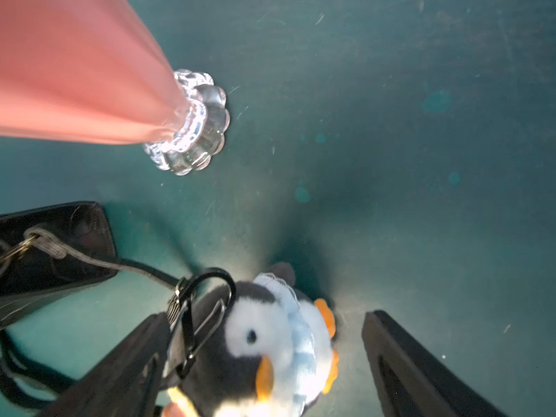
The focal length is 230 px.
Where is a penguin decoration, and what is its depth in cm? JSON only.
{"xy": [264, 368], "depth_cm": 11.3}
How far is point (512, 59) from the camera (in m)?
0.163
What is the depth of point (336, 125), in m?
0.192
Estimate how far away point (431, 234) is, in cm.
17.1
